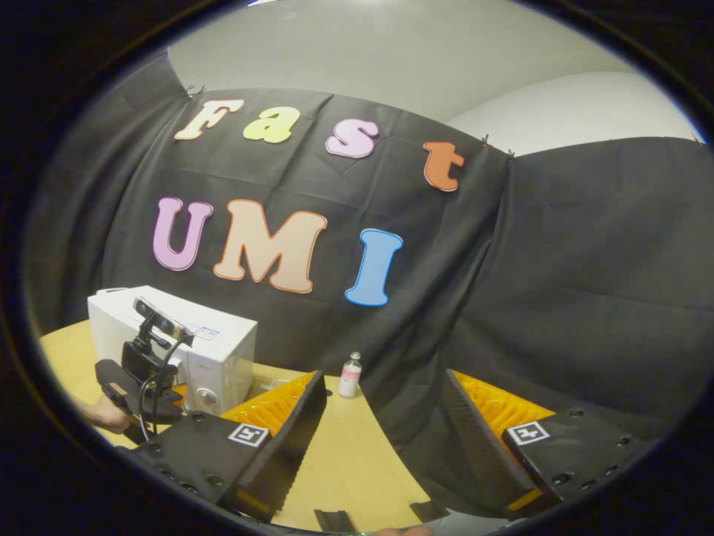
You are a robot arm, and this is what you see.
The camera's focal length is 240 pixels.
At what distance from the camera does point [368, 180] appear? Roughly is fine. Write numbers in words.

Eighty-five centimetres

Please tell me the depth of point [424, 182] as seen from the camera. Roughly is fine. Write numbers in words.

Eighty-seven centimetres

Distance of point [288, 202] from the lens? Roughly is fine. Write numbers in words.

Eighty centimetres

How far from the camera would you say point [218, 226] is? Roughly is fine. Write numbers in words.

Seventy-six centimetres

